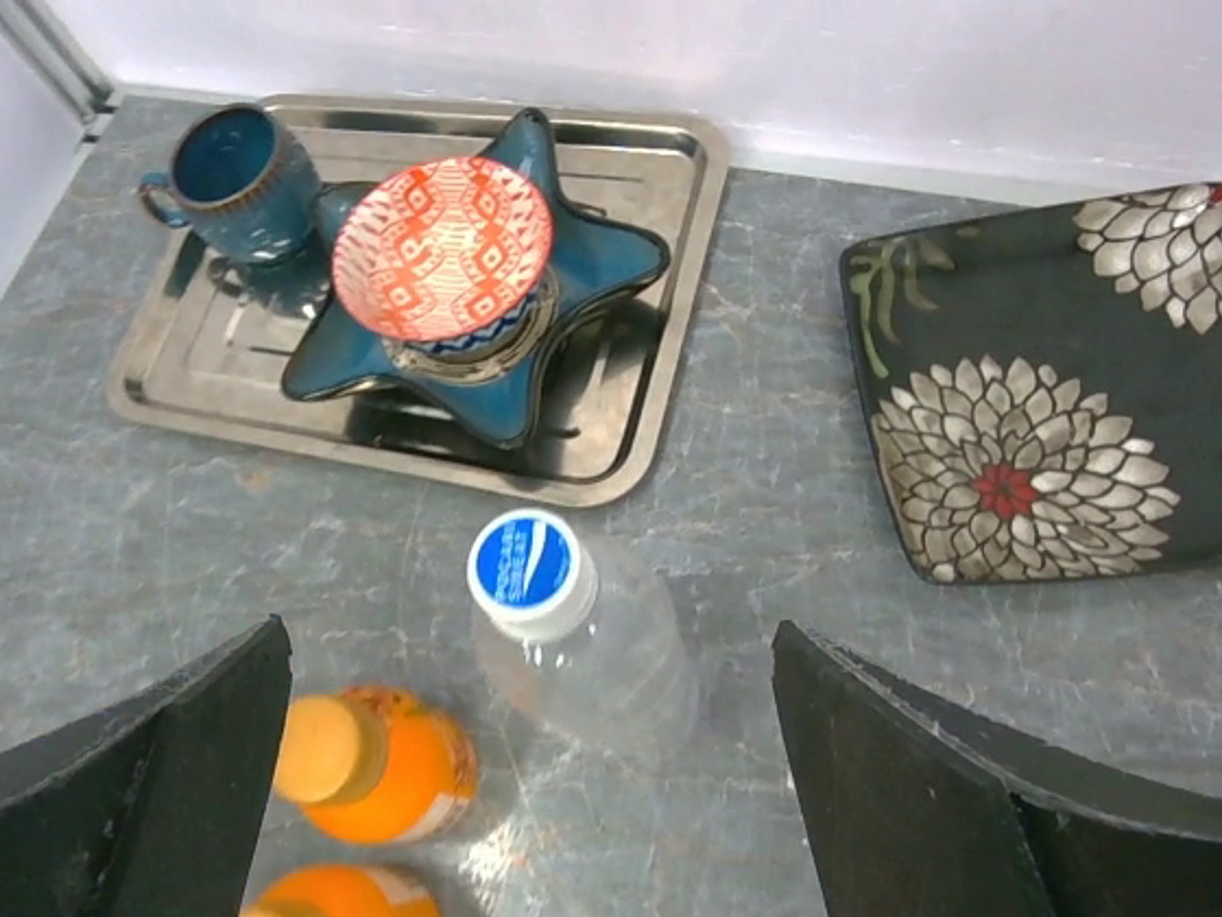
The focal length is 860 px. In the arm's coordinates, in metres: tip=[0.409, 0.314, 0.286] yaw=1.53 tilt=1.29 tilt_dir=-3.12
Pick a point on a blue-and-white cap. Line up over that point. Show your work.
Blue-and-white cap: at (531, 566)
Spot straight below the gripper: (657, 805)
Offset right in the image ~ -0.011 m
Offset up in the image ~ 0.036 m
Image right, in the arm's axes = (cos(yaw), sin(yaw)) = (cos(1.53), sin(1.53)) = (0.041, 0.999)
Image up, in the arm's axes = (-sin(yaw), cos(yaw)) = (-0.999, 0.041)
Move = offset right * image right + offset up * image up = -0.011 * (0.041, 0.999) + 0.036 * (-0.999, 0.041) = (-0.036, -0.010) m
Goal = tip + move = (0.409, 0.314) + (-0.036, -0.010) = (0.373, 0.304) m
Length of the move = sqrt((-0.036)**2 + (-0.010)**2) = 0.037 m
Already lined up (within 0.02 m)? 0.037 >= 0.02, so no
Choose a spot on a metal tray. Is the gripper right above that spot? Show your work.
Metal tray: at (175, 405)
Spot straight below the gripper: (657, 805)
Offset right in the image ~ -0.279 m
Offset up in the image ~ 0.242 m
Image right, in the arm's axes = (cos(yaw), sin(yaw)) = (cos(1.53), sin(1.53)) = (0.041, 0.999)
Image up, in the arm's axes = (-sin(yaw), cos(yaw)) = (-0.999, 0.041)
Move = offset right * image right + offset up * image up = -0.279 * (0.041, 0.999) + 0.242 * (-0.999, 0.041) = (-0.253, -0.269) m
Goal = tip + move = (0.409, 0.314) + (-0.253, -0.269) = (0.156, 0.045) m
Length of the move = sqrt((-0.253)**2 + (-0.269)**2) = 0.369 m
Lined up (within 0.02 m)? 0.369 >= 0.02, so no
